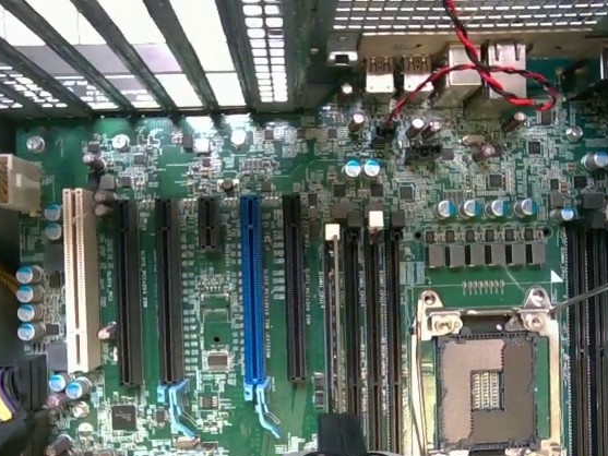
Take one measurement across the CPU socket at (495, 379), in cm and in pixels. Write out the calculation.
True span ≈ 7.7 cm
Edge pixels: (415, 382), (561, 377)
Span in pixels = √((561 - 415)² + (382 - 377)²) = 146 px
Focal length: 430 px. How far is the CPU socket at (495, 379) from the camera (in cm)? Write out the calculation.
Depth = focal length × true span / span in pixels = 430 × 7.7 / 146 = 22.7 cm
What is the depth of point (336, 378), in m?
0.216
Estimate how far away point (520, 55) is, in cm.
18.8
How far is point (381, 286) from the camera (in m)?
0.217
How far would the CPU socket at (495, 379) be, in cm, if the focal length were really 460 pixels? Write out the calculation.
Depth = focal length × true span / span in pixels = 460 × 7.7 / 146 = 24.3 cm
